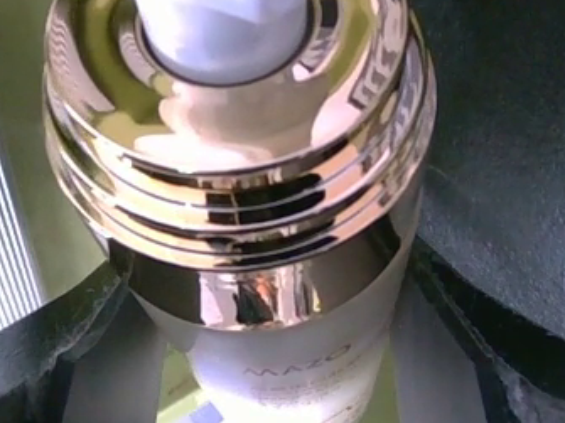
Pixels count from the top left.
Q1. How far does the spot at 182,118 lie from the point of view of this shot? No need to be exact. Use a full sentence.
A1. Seen from the camera, the spot at 182,118 lies at a depth of 8 cm.

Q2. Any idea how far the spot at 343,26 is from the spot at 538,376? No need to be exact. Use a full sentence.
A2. The segment joining the spot at 343,26 and the spot at 538,376 has a length of 4 cm.

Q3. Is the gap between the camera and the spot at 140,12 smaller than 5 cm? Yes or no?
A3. no

